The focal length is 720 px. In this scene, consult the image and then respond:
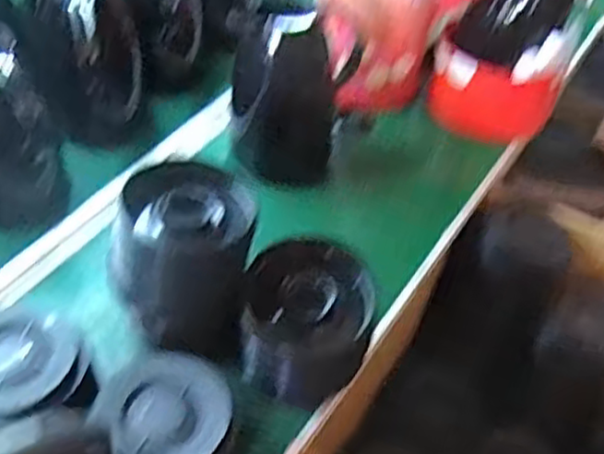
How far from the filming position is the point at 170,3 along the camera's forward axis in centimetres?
89.6

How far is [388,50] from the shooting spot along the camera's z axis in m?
0.966

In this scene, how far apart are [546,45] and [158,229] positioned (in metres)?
0.557

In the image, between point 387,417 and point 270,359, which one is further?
point 387,417

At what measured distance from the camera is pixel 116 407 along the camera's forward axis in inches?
23.42

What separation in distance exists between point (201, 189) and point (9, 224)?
10.73 inches

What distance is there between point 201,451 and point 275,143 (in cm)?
41.1

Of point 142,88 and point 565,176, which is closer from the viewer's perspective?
point 142,88

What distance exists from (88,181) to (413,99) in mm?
478

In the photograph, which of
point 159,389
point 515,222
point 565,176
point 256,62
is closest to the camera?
point 159,389

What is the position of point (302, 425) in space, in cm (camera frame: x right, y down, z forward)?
(0.0, 18.4, 66.1)

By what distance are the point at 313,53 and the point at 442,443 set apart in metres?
0.540

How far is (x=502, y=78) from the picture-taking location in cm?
96.5

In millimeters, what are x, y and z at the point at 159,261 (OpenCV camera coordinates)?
(-132, 32, 659)

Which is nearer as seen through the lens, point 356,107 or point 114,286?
point 114,286

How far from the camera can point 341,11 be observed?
930 millimetres

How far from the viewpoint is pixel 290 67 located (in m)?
0.829

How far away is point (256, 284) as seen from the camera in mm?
667

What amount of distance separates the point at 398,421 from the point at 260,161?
0.404 m

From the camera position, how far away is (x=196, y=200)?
0.653 m

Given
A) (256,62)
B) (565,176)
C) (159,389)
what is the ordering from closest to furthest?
(159,389) → (256,62) → (565,176)

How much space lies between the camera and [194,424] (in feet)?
1.963

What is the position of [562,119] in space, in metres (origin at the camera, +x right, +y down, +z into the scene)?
(0.565, -0.233, 1.583)
